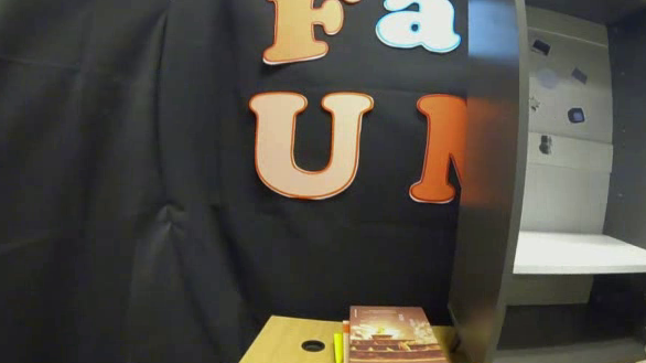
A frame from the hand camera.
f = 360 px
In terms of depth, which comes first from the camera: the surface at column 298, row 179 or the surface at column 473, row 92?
The surface at column 473, row 92
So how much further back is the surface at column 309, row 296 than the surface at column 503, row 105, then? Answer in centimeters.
~49.0 cm
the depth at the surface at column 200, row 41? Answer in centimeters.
~94.6 cm
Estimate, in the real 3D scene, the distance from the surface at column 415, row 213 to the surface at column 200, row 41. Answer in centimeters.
~84.3 cm
